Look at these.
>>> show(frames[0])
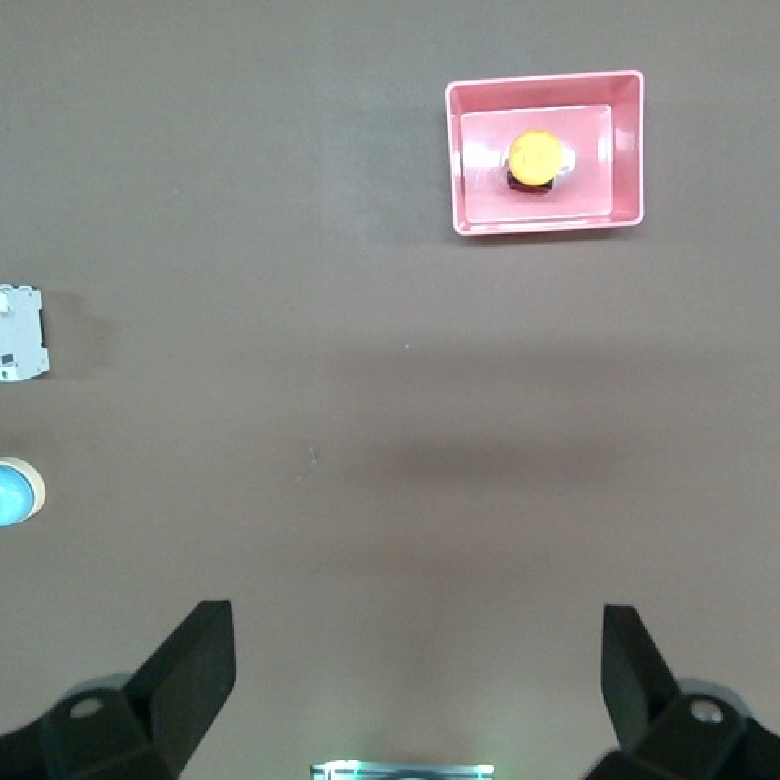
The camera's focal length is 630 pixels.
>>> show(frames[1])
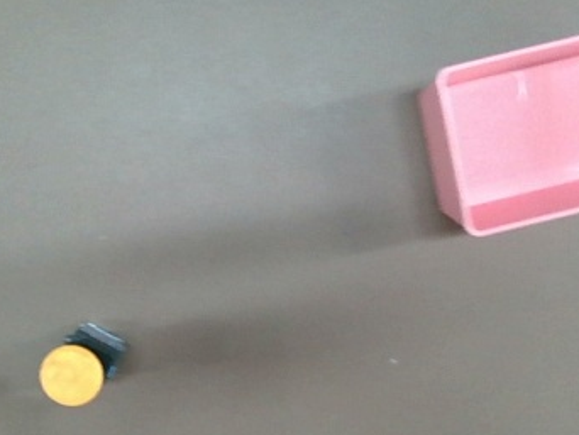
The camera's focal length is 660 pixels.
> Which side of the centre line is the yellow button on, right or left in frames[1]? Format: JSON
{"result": "left"}
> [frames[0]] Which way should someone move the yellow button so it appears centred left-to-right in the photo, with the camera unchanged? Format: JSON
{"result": "left"}
